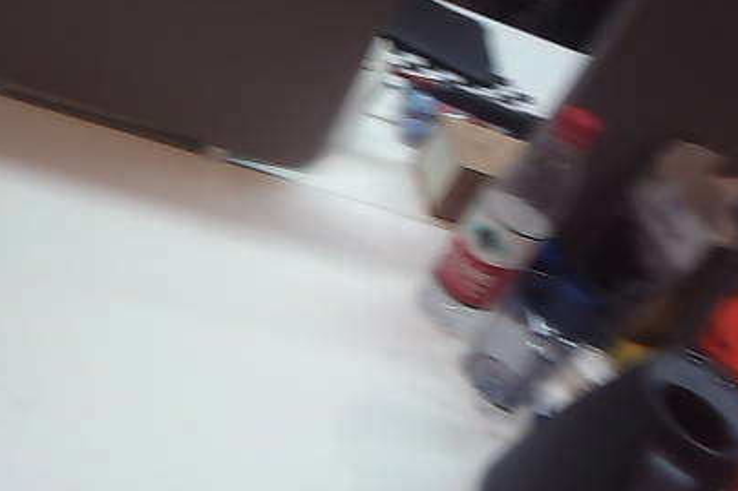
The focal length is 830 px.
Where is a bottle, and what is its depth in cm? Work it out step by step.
Position in the image: (505, 227)
Edge pixels: (443, 315), (588, 111)
Size in the image = √((588 - 443)² + (315 - 111)²) = 250 px
Real size ≈ 22.6 cm
Depth = focal length · real size / size in the image = 830 · 22.6 / 250 = 75.0 cm
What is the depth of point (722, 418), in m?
0.56
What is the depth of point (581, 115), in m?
0.72
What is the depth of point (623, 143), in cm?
85.9
